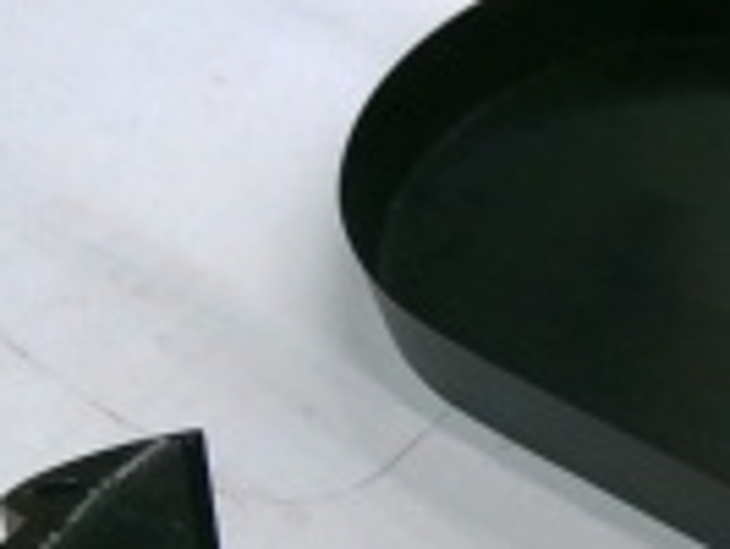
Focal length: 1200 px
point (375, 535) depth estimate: 259 millimeters.
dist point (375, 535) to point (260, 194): 125 millimeters.
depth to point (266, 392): 298 millimeters.
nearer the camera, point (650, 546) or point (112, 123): Point (650, 546).
